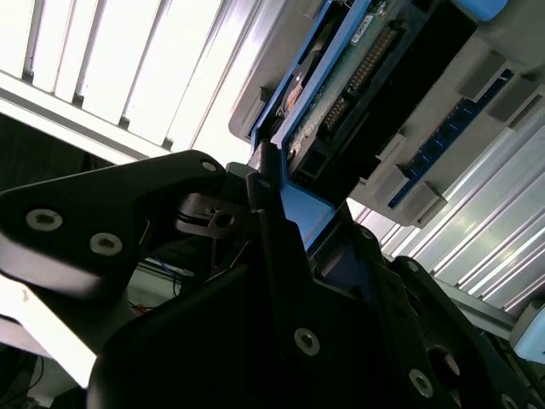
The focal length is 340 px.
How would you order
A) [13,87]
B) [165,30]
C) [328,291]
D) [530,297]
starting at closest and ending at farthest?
[328,291] → [165,30] → [13,87] → [530,297]

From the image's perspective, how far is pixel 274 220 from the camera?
0.308ft

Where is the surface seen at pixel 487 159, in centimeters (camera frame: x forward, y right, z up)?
(30.6, 19.8, 3.9)

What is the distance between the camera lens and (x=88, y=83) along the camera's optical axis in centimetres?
27.3

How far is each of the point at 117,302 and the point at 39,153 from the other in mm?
1356

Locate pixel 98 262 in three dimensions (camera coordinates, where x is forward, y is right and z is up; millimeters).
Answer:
(63, -33, -11)

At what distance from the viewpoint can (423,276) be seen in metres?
0.115

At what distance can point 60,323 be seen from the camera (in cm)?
6.2

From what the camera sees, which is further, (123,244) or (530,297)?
(530,297)

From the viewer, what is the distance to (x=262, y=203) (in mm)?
101

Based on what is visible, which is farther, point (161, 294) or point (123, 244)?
point (161, 294)

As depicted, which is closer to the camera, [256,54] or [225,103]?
[256,54]

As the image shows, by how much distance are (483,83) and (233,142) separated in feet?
0.660

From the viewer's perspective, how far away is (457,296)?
39.9cm

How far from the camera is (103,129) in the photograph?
0.962 feet

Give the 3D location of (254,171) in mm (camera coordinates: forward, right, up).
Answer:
(123, -6, 11)

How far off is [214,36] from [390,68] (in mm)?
192

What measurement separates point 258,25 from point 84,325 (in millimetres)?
246

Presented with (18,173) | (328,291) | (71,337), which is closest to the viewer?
(71,337)

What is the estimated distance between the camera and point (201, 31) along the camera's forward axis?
25.3cm

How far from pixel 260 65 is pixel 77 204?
0.218 metres

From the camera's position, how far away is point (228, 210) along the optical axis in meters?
0.107

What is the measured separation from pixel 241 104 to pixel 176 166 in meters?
0.188
